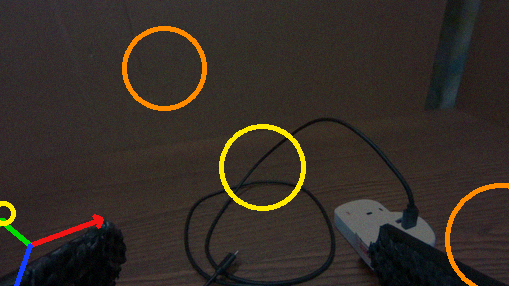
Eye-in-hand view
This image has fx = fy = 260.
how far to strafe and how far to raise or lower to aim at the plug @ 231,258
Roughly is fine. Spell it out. Left two centimetres and down seventeen centimetres
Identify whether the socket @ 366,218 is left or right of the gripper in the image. Right
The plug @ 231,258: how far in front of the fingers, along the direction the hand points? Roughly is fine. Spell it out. Fourteen centimetres
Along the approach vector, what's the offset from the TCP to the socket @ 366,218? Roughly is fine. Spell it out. Seventeen centimetres
